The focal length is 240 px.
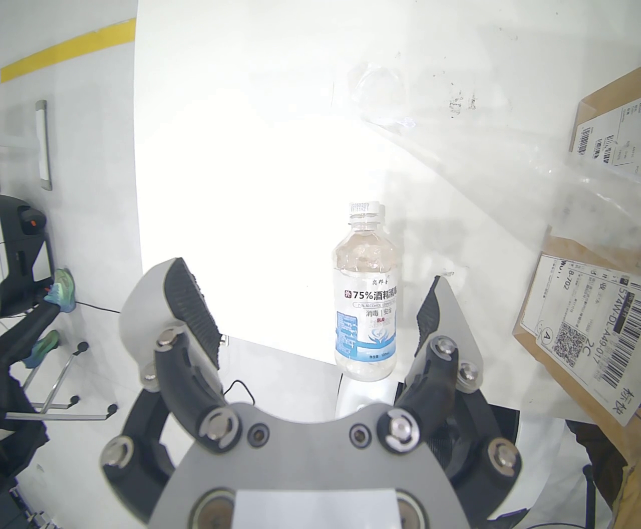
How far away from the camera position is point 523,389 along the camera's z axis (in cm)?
25.7

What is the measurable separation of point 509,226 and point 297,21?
30.4 cm

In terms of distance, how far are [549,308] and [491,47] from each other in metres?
0.239

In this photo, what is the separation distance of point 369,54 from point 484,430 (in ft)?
1.002

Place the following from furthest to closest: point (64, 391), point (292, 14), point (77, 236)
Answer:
1. point (64, 391)
2. point (77, 236)
3. point (292, 14)

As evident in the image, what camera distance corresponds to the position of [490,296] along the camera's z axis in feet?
0.812

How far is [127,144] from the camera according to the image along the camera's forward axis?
1.059m

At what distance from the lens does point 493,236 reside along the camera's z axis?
0.234 metres

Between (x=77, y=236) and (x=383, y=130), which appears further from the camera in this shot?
(x=77, y=236)

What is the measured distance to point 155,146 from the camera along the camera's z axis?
31.8 centimetres

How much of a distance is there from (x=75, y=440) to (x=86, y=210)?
2.037 meters

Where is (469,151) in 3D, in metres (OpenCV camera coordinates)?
(0.151, -0.112, 0.223)

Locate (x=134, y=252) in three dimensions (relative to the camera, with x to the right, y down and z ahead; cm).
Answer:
(-90.6, -7.4, 118.7)

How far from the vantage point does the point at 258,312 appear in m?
0.334

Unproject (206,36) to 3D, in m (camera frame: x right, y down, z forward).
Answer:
(-0.126, -0.275, 0.265)

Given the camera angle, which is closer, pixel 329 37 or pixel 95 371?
pixel 329 37

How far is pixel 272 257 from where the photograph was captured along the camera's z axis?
308 mm

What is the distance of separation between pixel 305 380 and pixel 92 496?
292.5 centimetres

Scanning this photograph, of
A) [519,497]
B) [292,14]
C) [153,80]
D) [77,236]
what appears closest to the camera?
[292,14]

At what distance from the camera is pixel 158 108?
0.997 feet

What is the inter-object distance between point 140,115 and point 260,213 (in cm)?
22.4

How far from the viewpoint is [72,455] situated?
1915 mm

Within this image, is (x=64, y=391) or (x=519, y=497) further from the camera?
(x=64, y=391)
